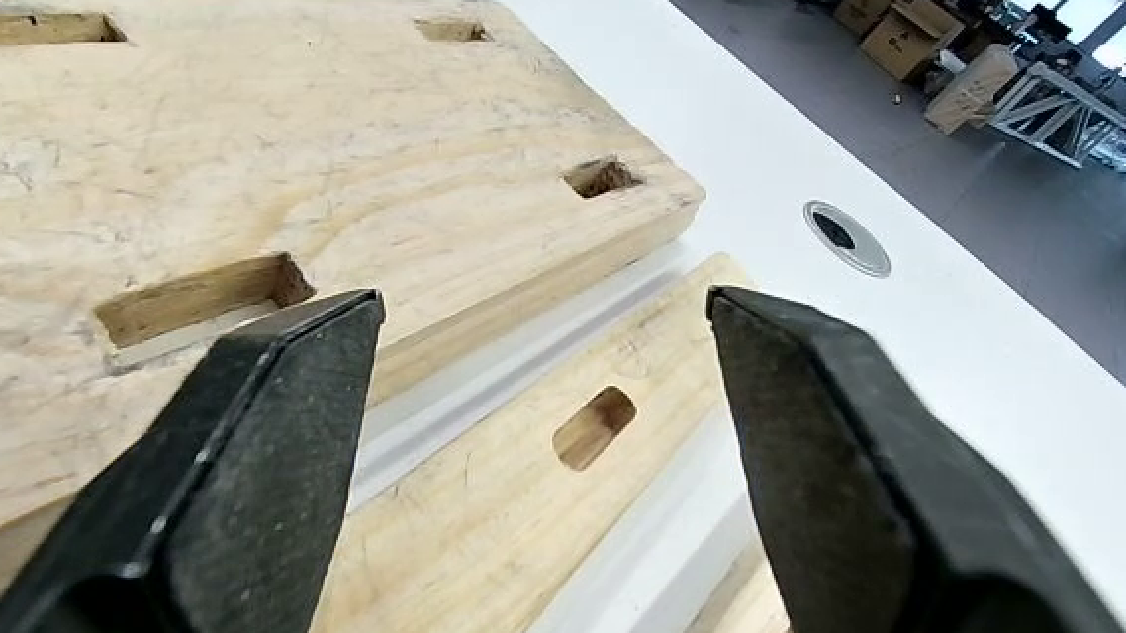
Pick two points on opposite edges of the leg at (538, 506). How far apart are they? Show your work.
Actual size: about 3.6 cm
Endpoints: (458, 439), (590, 550)
Size in pixels = sqrt((590 - 458)^2 + (550 - 439)^2) = 172 px
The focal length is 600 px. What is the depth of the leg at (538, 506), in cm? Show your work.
Depth = focal length * actual size / size in pixels = 600 * 3.6 / 172 = 12.6 cm
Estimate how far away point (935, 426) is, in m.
0.060
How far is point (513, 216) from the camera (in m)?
0.172
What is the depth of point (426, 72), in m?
0.204
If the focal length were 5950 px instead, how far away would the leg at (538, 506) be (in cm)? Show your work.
Depth = focal length * actual size / size in pixels = 5950 * 3.6 / 172 = 124.5 cm
